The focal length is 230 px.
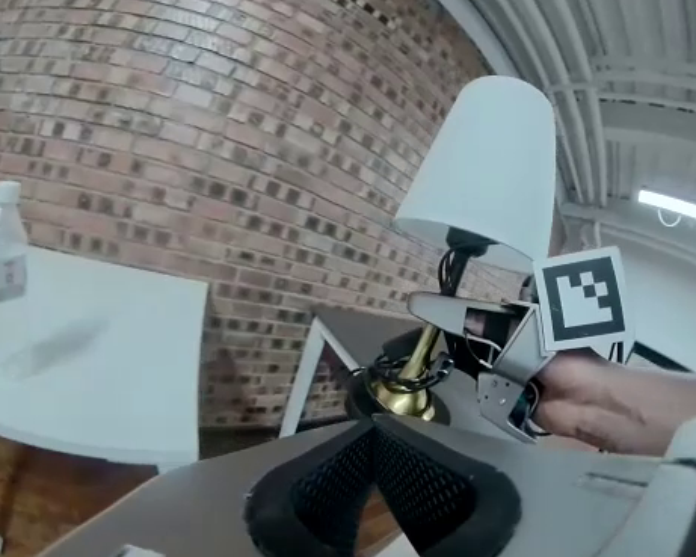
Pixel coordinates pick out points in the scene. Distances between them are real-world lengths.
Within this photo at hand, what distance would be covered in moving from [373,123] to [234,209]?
0.60 metres

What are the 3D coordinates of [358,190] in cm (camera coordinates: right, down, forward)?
(3.8, -33.8, 85.1)

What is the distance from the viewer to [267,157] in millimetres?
671

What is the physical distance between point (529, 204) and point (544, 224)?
2.5cm

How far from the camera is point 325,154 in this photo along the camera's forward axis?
0.75m

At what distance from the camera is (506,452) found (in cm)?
6.3

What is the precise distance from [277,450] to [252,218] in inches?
29.05

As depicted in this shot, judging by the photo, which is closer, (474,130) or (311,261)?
(474,130)

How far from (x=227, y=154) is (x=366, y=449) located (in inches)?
30.97

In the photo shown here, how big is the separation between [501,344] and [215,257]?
30.43 inches

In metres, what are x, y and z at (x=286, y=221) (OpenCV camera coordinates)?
(-0.211, -0.197, 0.762)

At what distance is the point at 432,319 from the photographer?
19.7 centimetres

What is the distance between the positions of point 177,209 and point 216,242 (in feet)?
0.51

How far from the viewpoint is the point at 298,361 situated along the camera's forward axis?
0.95m

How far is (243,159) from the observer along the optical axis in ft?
2.10

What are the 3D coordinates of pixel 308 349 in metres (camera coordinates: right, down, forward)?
(-0.164, 0.290, 0.902)

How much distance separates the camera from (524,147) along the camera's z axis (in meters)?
0.15

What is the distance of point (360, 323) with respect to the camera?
0.88 meters

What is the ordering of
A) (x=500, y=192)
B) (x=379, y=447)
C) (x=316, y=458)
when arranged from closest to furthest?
(x=316, y=458) < (x=379, y=447) < (x=500, y=192)

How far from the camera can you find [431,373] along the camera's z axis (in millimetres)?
220

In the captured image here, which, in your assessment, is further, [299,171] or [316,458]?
[299,171]

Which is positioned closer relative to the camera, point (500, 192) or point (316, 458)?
point (316, 458)

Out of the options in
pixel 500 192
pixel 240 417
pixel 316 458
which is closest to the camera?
pixel 316 458
